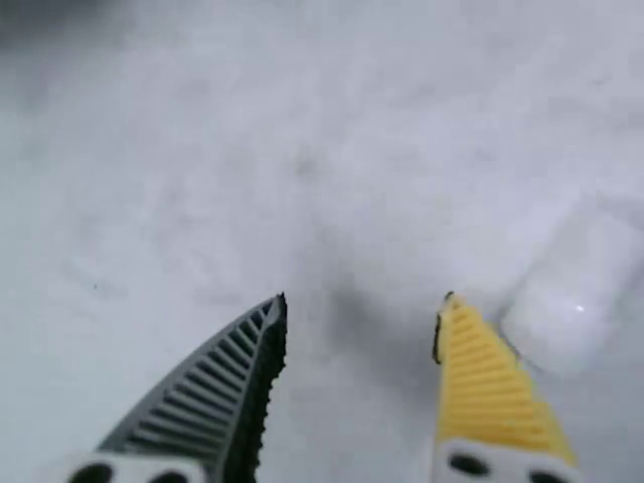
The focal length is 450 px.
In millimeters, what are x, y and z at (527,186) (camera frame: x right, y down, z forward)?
(55, -15, 121)

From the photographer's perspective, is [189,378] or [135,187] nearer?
[189,378]

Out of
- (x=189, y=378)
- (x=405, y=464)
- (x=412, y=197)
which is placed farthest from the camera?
(x=405, y=464)

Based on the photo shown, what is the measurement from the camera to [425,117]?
11.9 centimetres

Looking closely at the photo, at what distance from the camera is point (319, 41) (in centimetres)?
11.6

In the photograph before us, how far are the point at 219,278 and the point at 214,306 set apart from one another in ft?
0.038

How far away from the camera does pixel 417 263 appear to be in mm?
136

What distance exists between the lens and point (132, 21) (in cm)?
12.2

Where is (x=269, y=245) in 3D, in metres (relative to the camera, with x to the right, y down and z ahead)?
(-0.017, 0.001, 0.143)

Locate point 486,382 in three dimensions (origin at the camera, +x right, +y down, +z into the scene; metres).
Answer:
(0.034, 0.029, 0.095)

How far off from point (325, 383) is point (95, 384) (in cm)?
9.5

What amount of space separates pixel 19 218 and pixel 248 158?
86mm

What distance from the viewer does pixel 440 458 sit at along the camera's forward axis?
7.7cm

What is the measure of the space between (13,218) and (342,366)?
0.407 ft

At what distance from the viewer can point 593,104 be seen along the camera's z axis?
0.365 feet

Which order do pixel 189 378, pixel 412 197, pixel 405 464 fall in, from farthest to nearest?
pixel 405 464 > pixel 412 197 > pixel 189 378

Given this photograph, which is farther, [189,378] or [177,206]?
[177,206]

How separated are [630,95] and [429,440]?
0.421 feet

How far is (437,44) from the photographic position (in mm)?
111

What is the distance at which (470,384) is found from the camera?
9.6 centimetres

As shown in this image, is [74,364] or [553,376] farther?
[74,364]

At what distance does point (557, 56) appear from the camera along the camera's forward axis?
0.108 meters

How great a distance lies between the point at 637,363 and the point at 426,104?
0.331 ft
